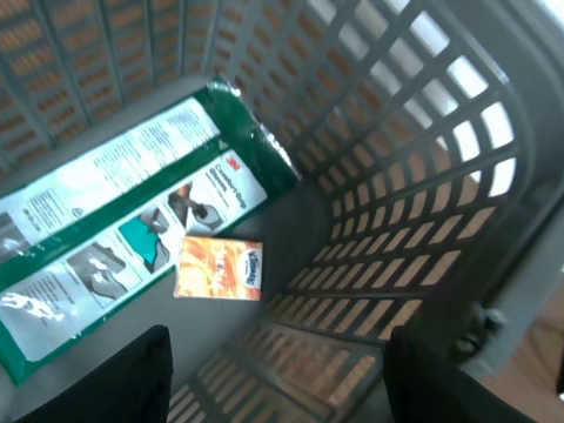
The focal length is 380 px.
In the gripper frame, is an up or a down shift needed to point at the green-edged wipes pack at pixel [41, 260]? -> down
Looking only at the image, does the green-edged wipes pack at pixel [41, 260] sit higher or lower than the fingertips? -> higher
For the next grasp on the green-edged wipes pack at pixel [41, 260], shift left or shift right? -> left
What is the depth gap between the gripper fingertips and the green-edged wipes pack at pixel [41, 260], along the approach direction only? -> 189 millimetres
